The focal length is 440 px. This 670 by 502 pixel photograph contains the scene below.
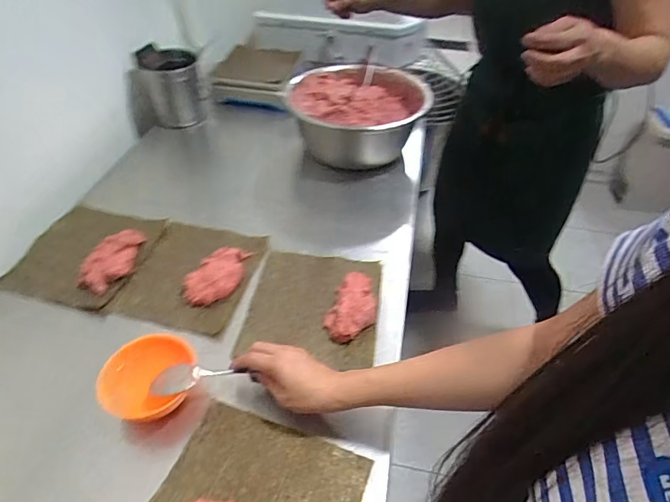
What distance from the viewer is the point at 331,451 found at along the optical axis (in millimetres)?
500

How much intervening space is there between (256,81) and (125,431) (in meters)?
0.84

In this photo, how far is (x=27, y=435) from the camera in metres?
0.50

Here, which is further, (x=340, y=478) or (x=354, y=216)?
(x=354, y=216)

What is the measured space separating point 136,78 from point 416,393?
870 mm

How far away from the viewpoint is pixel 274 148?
3.516ft

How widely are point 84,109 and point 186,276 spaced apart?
0.91 metres

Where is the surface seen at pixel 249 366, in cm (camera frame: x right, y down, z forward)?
(-9.9, 13.4, 51.3)

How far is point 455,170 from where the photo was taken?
121.1 centimetres

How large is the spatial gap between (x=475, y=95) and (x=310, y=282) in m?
0.66

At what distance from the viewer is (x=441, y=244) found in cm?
150.2

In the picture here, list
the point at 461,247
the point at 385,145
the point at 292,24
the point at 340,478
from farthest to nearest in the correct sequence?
the point at 461,247
the point at 292,24
the point at 385,145
the point at 340,478

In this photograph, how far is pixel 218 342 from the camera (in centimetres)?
60.1

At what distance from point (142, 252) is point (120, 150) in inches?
34.04

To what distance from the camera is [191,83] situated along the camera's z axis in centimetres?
98.4

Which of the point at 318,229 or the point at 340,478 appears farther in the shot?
the point at 318,229

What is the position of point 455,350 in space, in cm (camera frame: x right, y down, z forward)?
(12.3, 10.2, 45.2)

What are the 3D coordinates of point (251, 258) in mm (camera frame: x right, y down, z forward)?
(-133, 12, 710)

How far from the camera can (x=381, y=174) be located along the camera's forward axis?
909mm

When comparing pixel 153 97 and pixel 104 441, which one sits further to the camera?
pixel 153 97

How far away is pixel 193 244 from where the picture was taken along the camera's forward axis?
71.8cm

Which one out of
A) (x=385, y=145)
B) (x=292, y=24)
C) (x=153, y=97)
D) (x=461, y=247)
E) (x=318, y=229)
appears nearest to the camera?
(x=318, y=229)

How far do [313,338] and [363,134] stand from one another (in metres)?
0.41
